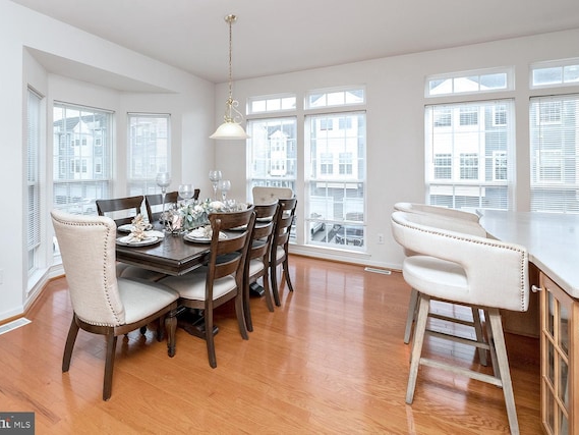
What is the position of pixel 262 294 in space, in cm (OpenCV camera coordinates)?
(-29, 81, 343)

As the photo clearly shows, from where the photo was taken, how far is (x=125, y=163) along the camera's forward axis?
15.4 ft

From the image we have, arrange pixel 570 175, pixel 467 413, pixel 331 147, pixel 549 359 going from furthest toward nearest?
1. pixel 331 147
2. pixel 570 175
3. pixel 467 413
4. pixel 549 359

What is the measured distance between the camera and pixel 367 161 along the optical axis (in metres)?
4.49

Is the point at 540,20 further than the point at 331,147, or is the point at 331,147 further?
the point at 331,147

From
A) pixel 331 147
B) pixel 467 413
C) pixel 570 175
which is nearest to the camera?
pixel 467 413

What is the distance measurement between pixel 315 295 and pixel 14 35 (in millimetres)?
3670

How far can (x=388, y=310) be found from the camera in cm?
307

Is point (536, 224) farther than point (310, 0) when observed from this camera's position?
No

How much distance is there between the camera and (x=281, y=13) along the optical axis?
313 centimetres

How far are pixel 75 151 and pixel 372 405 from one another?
14.5 ft

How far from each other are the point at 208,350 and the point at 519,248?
1.88m

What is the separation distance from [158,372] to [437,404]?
169 centimetres

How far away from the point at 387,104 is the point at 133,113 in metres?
3.58

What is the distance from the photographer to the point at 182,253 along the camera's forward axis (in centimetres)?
211

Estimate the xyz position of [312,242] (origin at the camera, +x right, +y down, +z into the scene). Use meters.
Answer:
(0.36, 0.40, 5.07)

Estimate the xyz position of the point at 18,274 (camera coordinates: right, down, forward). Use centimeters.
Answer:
(-245, 52, 295)

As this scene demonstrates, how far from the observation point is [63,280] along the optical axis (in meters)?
3.90

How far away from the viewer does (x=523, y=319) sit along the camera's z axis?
250 cm

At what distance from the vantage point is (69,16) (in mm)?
3170

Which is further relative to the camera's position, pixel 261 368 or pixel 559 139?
pixel 559 139

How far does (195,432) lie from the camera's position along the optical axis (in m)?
1.62

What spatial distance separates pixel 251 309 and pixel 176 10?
9.52 ft
